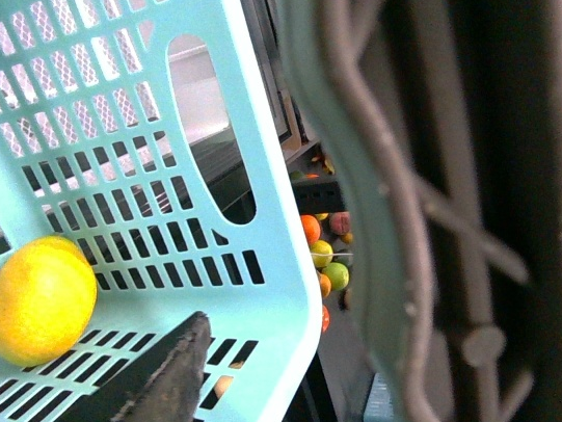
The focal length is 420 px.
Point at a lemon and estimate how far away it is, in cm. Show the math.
Location: (37, 300)
Edge pixels: (44, 236), (44, 363)
Span in pixels = 363 - 236 = 127 px
Physical span ≈ 8.0 cm
Distance = focal length × physical span / span in pixels = 420 × 8.0 / 127 = 26.5 cm
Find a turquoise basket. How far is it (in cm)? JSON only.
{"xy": [136, 194], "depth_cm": 26.0}
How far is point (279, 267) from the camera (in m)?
0.257
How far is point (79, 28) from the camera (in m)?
0.220
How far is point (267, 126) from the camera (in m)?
0.230
